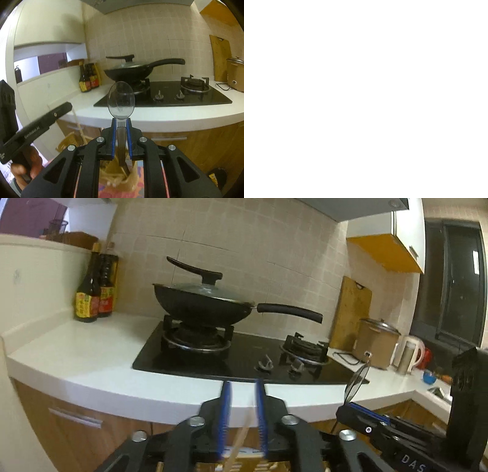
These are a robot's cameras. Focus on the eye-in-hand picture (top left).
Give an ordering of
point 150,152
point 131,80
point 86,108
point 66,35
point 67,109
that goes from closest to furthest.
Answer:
1. point 150,152
2. point 67,109
3. point 86,108
4. point 131,80
5. point 66,35

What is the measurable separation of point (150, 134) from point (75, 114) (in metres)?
0.35

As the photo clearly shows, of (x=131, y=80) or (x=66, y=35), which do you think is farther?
(x=66, y=35)

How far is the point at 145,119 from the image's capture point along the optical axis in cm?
29.2

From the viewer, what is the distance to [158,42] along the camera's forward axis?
2.147ft

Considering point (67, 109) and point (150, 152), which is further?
point (67, 109)

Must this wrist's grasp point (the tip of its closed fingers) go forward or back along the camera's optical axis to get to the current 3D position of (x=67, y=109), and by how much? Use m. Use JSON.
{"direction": "forward", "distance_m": 0.019}

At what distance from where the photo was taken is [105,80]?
95.7 cm

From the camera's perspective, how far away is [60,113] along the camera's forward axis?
0.437 feet

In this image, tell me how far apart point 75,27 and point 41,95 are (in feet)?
2.40

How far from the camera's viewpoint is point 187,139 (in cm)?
28.3

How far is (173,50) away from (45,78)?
102.3 cm

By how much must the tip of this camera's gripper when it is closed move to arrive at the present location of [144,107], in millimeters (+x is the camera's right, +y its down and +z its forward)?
(92, -3, 240)

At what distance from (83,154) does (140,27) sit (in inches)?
36.21

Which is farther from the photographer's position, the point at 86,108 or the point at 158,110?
the point at 86,108

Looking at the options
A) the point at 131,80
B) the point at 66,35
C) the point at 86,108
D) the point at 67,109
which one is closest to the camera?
the point at 67,109

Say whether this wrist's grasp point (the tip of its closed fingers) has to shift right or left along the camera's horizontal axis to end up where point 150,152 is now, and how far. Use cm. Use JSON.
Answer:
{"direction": "right", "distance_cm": 2.2}

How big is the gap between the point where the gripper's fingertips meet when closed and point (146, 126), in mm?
195

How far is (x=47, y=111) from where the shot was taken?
0.50 m

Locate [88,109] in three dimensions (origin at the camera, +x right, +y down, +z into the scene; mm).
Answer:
(-162, 52, 437)

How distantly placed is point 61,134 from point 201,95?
96.0 centimetres

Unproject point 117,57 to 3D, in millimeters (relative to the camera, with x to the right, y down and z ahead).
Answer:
(-25, -268, 561)

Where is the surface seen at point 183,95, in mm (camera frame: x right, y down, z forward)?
(268, -17, 344)

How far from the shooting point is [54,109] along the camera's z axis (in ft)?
0.43

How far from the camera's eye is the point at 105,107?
42.6cm

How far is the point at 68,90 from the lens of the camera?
691 mm

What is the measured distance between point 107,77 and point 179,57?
2.383 ft
